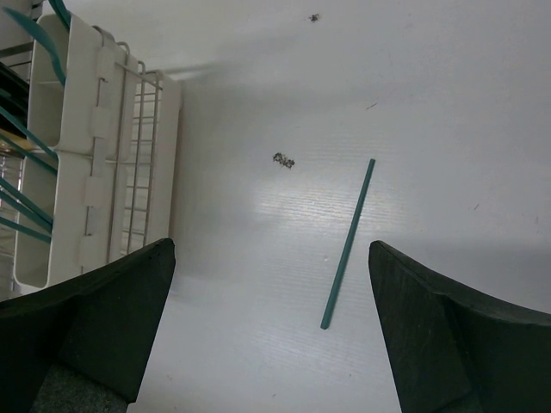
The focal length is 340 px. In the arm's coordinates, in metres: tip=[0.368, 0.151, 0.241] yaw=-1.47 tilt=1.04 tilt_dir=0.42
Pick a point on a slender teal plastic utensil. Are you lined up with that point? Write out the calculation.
Slender teal plastic utensil: pixel (45, 148)
Spot straight below the gripper: (380, 239)
Offset right in the image ~ -0.243 m
Offset up in the image ~ 0.080 m
Image right, in the arm's axes = (cos(yaw), sin(yaw)) = (cos(-1.47), sin(-1.47)) = (0.101, -0.995)
Image up, in the arm's axes = (-sin(yaw), cos(yaw)) = (0.995, 0.101)
Move = offset right * image right + offset up * image up = -0.243 * (0.101, -0.995) + 0.080 * (0.995, 0.101) = (0.055, 0.250) m
Target = tip + move = (0.368, 0.151) + (0.055, 0.250) = (0.423, 0.401) m
Length of the move = sqrt(0.055**2 + 0.250**2) = 0.256 m
Lined up (within 0.02 m)? 0.256 >= 0.02, so no
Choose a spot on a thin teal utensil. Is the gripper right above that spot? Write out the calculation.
Thin teal utensil: pixel (330, 309)
Spot straight below the gripper: (380, 239)
Offset right in the image ~ -0.054 m
Offset up in the image ~ -0.075 m
Image right, in the arm's axes = (cos(yaw), sin(yaw)) = (cos(-1.47), sin(-1.47)) = (0.101, -0.995)
Image up, in the arm's axes = (-sin(yaw), cos(yaw)) = (0.995, 0.101)
Move = offset right * image right + offset up * image up = -0.054 * (0.101, -0.995) + (-0.075) * (0.995, 0.101) = (-0.080, 0.046) m
Target = tip + move = (0.368, 0.151) + (-0.080, 0.046) = (0.288, 0.197) m
Length of the move = sqrt((-0.080)**2 + 0.046**2) = 0.092 m
Lined up (within 0.02 m)? 0.092 >= 0.02, so no
